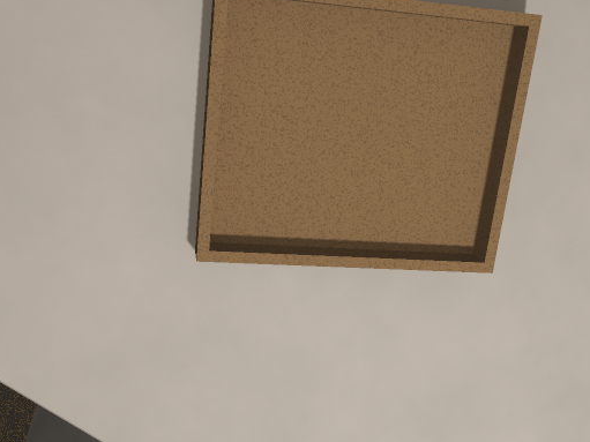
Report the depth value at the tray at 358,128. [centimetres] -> 38.4 cm
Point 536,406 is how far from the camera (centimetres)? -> 46.4 cm
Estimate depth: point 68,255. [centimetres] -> 37.7 cm
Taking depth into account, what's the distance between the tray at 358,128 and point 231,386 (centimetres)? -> 17.2 cm
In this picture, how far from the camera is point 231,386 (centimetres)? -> 41.8 cm
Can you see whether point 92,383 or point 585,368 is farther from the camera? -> point 585,368
